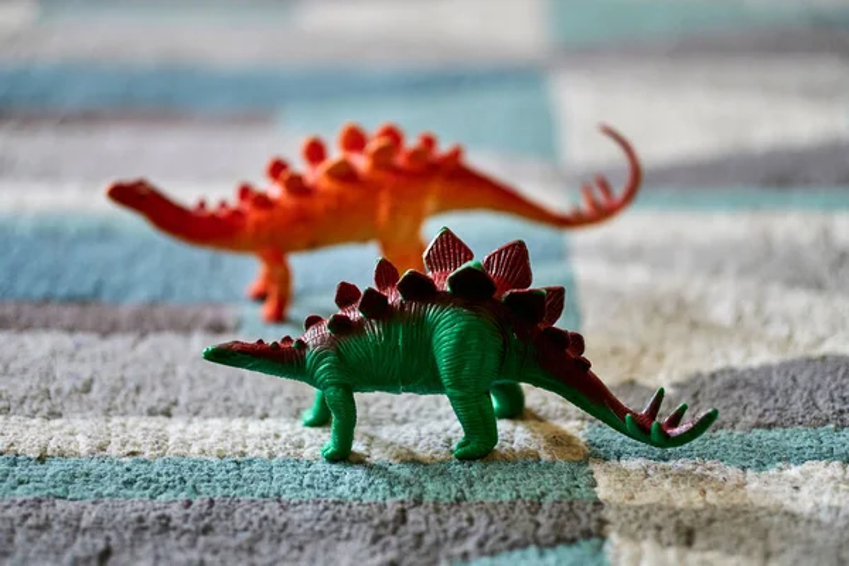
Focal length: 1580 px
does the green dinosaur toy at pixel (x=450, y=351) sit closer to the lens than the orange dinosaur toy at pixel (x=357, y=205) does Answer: Yes
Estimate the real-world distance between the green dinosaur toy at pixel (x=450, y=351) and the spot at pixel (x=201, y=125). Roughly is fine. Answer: 27 centimetres
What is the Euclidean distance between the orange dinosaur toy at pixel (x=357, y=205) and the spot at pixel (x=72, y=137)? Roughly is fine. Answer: 18 centimetres
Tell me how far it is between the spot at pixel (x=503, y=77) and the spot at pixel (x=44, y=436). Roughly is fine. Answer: 31 centimetres
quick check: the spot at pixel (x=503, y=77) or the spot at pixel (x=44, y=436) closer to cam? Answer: The spot at pixel (x=44, y=436)
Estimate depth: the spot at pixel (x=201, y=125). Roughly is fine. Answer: 62 centimetres
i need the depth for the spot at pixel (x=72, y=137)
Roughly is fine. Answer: 60 centimetres
